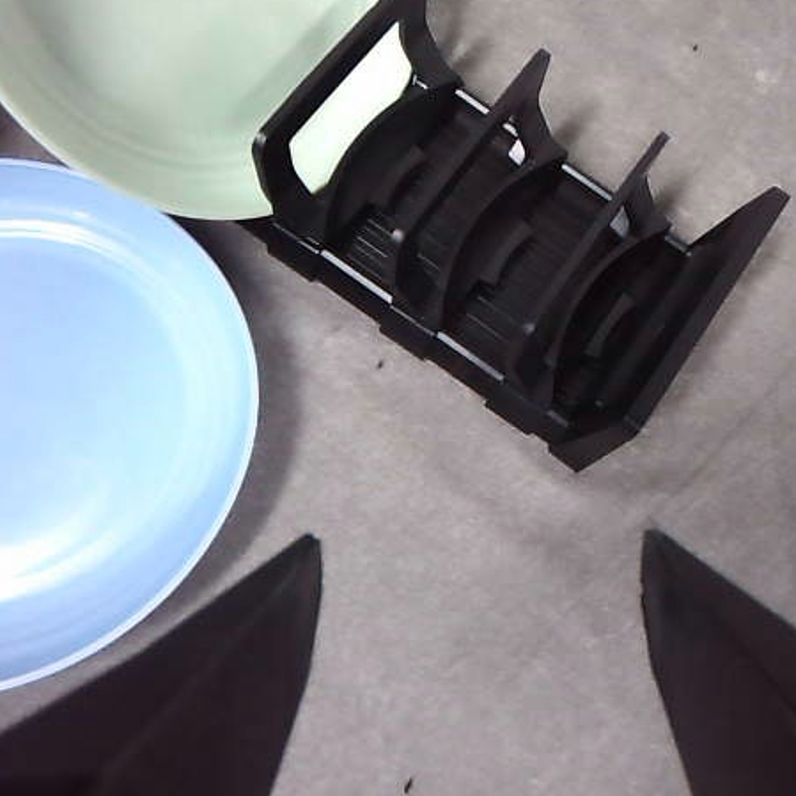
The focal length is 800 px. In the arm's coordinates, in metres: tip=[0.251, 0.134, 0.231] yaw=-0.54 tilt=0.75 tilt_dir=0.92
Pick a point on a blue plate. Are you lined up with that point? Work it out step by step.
Blue plate: pixel (78, 406)
Spot straight below the gripper: (419, 633)
Offset right in the image ≈ -0.137 m
Offset up in the image ≈ 0.081 m
Image right, in the arm's axes = (cos(yaw), sin(yaw)) = (cos(-0.54), sin(-0.54)) = (0.858, -0.514)
Image up, in the arm's axes = (-sin(yaw), cos(yaw)) = (0.514, 0.858)
Move = offset right · image right + offset up · image up = -0.137 · (0.858, -0.514) + 0.081 · (0.514, 0.858) = (-0.076, 0.140) m
New position = tip + move = (0.251, 0.134) + (-0.076, 0.140) = (0.175, 0.274) m
Distance to move = √((-0.076)² + 0.140²) = 0.159 m
Lined up (within 0.02 m)? 0.159 ≥ 0.02, so no
